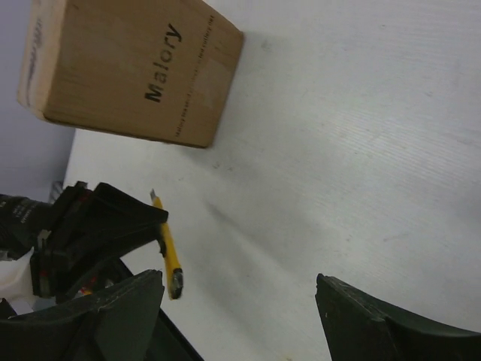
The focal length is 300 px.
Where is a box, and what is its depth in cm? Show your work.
Position in the image: (139, 68)
Edge pixels: (25, 45), (231, 79)
Size in pixels = √((231 - 25)² + (79 - 45)²) = 209 px
Real size ≈ 23.0 cm
Depth = focal length × real size / size in pixels = 300 × 23.0 / 209 = 33.0 cm
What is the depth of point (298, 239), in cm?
33.8
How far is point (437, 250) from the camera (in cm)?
25.5
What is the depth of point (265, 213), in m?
0.367
